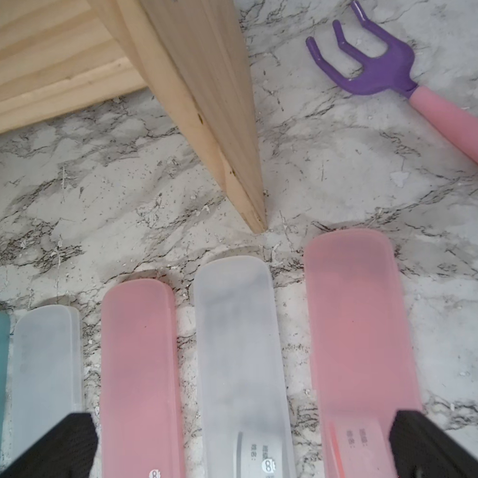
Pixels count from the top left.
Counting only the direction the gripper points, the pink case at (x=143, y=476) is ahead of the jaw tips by 11 centimeters.
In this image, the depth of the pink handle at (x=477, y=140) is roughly 27 centimeters.
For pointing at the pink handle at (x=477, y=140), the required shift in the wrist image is up.
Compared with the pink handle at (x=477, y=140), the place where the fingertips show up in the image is lower.
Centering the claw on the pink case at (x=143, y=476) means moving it 8 centimeters left and 20 centimeters down.
